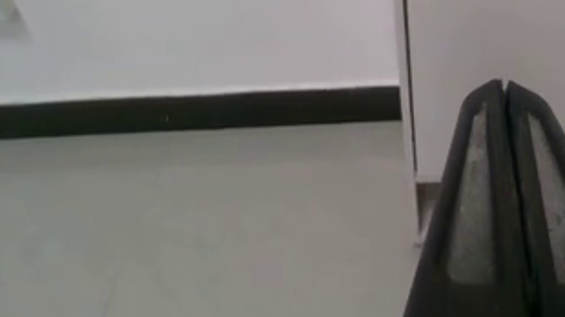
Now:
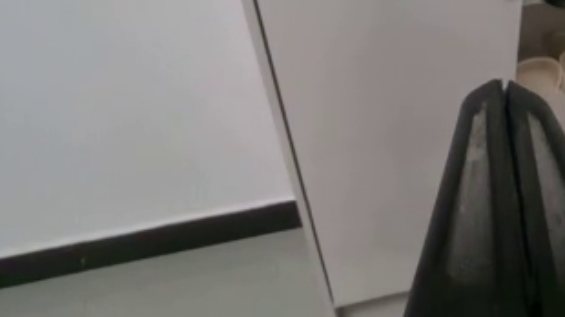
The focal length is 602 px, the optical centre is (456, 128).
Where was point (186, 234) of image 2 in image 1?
[273, 107]
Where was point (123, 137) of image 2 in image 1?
out of view
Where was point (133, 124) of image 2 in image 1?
out of view
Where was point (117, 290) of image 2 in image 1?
[196, 153]
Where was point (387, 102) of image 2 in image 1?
out of view
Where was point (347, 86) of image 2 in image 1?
out of view
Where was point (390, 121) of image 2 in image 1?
out of view
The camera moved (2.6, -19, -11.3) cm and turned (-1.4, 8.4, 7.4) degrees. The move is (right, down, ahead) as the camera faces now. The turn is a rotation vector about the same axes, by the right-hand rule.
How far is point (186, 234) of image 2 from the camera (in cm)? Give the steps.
Same point in image 1: (273, 107)
Lens distortion: small
Corrected for the turn = (273, 107) rotated by (1.4, -8.4, -7.4) degrees = (169, 122)
Shift in y = 122 - 234 = -112 px
Pixels from centre = 122 - 128 = -6 px
Depth = (focal length * move down - pixels from centre * move ahead) / shift = (602 * (-19) - (-6) * (-11.3)) / (-112) = (-11438 - 67.8) / (-112) = -11505.8 / (-112) = 102.7 cm
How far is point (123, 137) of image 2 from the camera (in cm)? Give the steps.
Same point in image 1: out of view, so can't triangulate
Depth: about 86.7 cm
